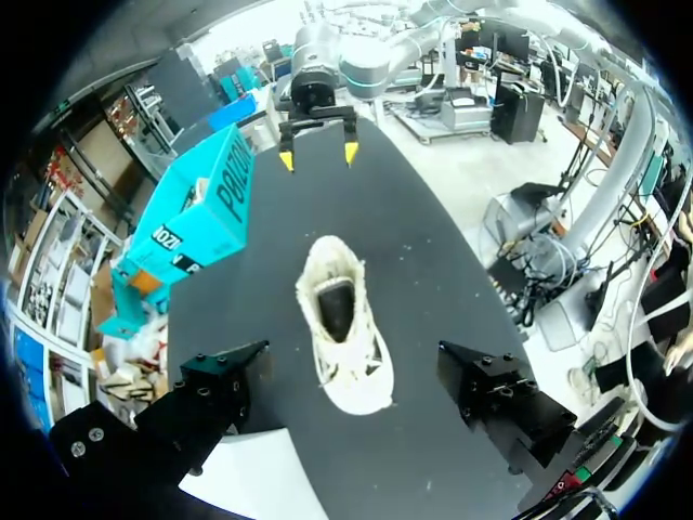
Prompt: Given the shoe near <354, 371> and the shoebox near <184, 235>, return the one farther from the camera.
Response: the shoebox

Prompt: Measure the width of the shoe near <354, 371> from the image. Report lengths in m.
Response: roughly 0.073 m

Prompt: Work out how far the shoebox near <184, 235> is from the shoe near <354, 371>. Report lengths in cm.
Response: roughly 40.7 cm

